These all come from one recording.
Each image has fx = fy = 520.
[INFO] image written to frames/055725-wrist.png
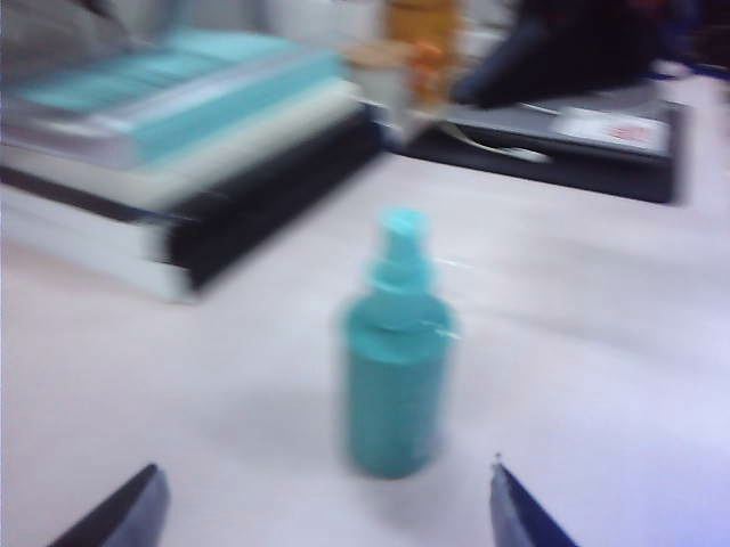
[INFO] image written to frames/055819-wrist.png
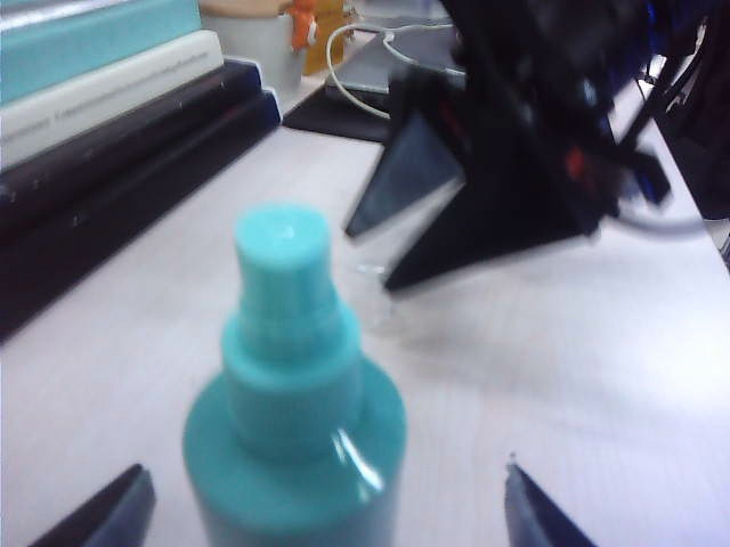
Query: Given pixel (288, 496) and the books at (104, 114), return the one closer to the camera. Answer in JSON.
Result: {"result": "pixel (288, 496)"}
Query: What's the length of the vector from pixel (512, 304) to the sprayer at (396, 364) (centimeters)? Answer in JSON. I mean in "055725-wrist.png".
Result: {"result_cm": 16.6}
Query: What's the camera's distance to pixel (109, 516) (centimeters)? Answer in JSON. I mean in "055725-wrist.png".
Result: {"result_cm": 7.9}
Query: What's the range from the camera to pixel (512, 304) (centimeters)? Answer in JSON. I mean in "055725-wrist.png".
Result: {"result_cm": 32.4}
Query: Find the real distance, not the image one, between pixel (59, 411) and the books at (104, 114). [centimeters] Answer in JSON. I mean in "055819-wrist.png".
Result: {"result_cm": 18.1}
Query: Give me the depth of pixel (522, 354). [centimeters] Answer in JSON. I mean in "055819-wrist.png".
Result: {"result_cm": 22.4}
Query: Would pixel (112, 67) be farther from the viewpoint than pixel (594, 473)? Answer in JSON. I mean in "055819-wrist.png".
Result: {"result": true}
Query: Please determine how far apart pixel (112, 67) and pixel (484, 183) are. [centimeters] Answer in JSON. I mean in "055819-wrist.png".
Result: {"result_cm": 24.0}
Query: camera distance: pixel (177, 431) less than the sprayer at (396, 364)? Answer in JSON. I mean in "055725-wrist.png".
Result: {"result": false}
